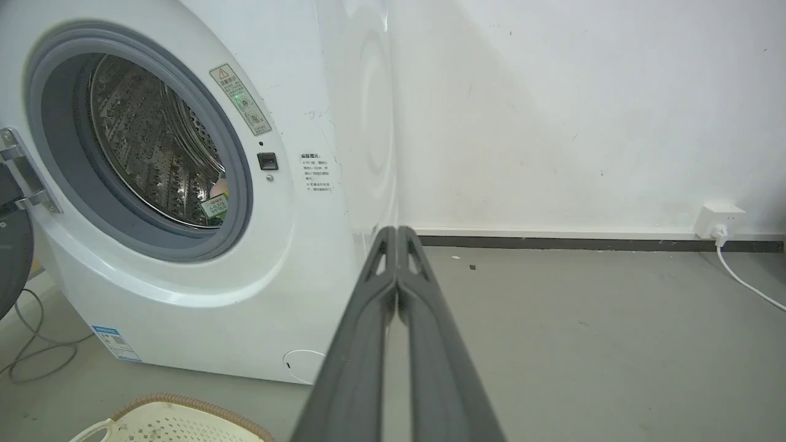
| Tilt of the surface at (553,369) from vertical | 90 degrees |
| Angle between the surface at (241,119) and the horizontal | 88 degrees |
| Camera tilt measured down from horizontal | 31 degrees |
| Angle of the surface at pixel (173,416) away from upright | 11 degrees |
